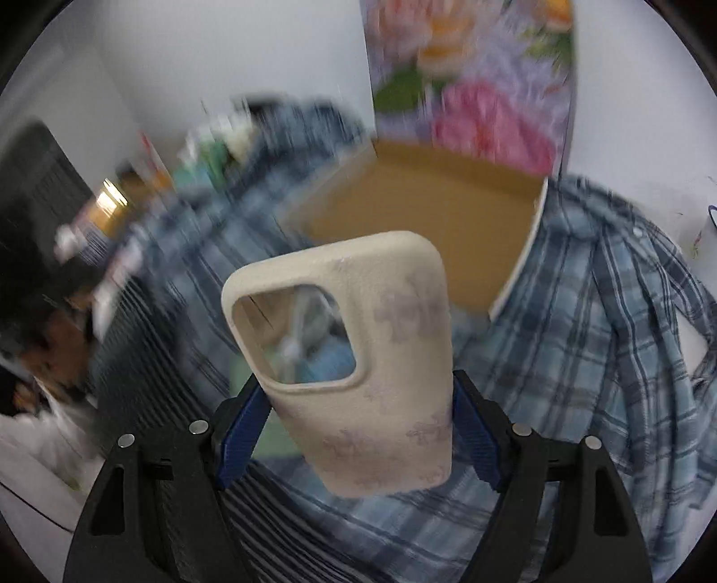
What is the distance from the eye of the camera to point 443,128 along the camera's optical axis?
0.297 metres

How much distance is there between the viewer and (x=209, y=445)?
67 millimetres

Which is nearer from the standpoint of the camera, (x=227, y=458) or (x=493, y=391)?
(x=227, y=458)

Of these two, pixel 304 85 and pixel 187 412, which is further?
pixel 304 85

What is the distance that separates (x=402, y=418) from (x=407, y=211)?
0.232m

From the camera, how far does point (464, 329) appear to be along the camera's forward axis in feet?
0.619

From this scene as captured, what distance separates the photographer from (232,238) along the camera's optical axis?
34.8 centimetres

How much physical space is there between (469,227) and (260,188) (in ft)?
0.995

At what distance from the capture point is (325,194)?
0.307 m

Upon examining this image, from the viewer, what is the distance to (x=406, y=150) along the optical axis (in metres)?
0.294

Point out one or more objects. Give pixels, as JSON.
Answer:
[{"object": "cream phone case", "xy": [358, 358]}, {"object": "box", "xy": [430, 232]}]

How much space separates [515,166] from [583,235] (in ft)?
0.384

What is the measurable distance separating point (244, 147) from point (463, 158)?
390 mm

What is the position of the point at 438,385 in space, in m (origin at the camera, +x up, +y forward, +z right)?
(-0.031, 0.092, 0.028)

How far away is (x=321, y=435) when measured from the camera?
10.4 centimetres

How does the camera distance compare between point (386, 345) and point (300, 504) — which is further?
point (300, 504)

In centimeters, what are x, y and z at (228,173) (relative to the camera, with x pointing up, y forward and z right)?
(24.3, 45.4, -25.2)

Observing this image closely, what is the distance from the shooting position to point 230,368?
22.8 cm
